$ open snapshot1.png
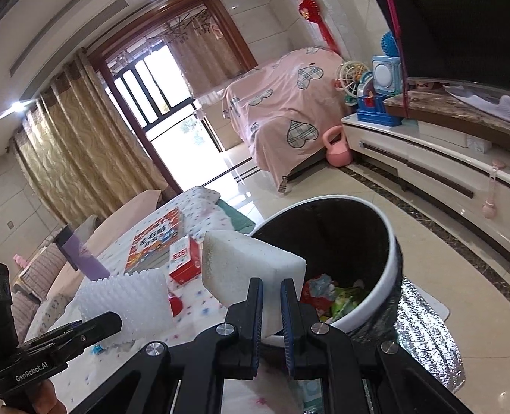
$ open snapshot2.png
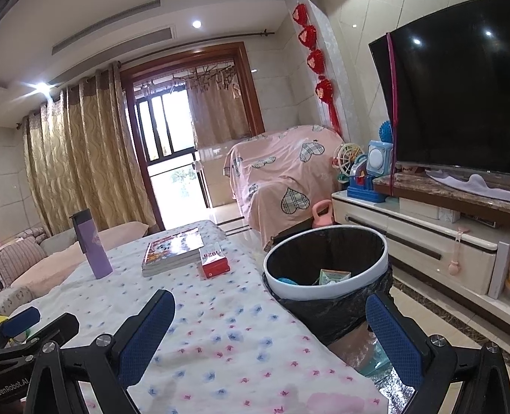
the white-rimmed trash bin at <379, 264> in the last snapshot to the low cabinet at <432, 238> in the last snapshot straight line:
684 millimetres
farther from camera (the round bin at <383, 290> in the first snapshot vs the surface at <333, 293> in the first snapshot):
the surface at <333, 293> in the first snapshot
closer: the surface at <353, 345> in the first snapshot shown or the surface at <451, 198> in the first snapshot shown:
the surface at <353, 345> in the first snapshot shown
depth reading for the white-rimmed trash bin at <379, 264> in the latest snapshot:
258 millimetres
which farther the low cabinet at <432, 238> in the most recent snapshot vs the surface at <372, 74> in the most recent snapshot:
the surface at <372, 74> in the most recent snapshot
